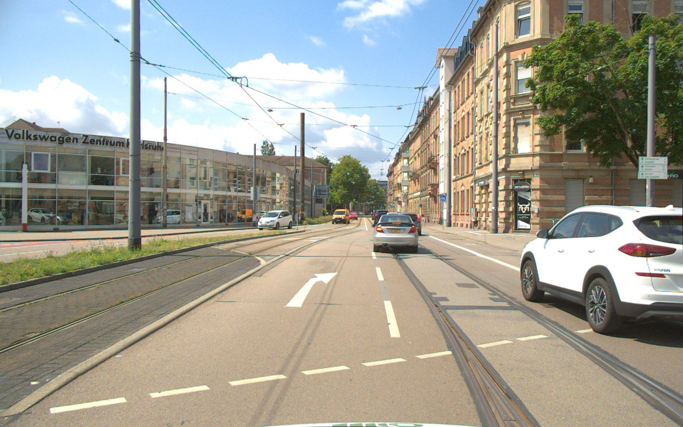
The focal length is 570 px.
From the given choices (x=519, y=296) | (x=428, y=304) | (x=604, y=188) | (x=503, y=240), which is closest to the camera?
(x=428, y=304)

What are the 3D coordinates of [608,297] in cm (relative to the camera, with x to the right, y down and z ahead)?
(342, 109, 753)

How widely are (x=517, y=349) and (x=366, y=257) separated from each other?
13.5 m

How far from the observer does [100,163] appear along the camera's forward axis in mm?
52755

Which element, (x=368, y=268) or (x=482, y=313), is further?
(x=368, y=268)

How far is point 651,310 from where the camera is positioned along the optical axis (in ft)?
21.8

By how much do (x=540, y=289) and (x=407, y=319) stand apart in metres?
2.76

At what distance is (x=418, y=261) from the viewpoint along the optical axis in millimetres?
18427

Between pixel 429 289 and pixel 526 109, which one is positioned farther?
pixel 526 109

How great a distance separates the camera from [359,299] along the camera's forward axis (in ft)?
33.9

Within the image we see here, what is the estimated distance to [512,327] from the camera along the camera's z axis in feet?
25.9

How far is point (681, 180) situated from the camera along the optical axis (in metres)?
35.8

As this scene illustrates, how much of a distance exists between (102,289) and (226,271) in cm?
401

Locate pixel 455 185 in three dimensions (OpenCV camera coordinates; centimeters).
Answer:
(1102, -239, 5826)

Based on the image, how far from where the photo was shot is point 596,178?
35.6 metres

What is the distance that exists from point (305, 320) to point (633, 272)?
4360mm

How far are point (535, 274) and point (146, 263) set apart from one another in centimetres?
1143

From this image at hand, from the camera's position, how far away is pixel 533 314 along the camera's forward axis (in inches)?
354

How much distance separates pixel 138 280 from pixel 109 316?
4.38m

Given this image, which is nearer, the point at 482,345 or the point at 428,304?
the point at 482,345

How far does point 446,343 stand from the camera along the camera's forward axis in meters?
7.01

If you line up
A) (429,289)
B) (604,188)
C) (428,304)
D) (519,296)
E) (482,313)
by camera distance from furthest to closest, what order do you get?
(604,188) → (429,289) → (519,296) → (428,304) → (482,313)

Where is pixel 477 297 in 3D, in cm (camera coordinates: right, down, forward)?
(246, 157, 1085)
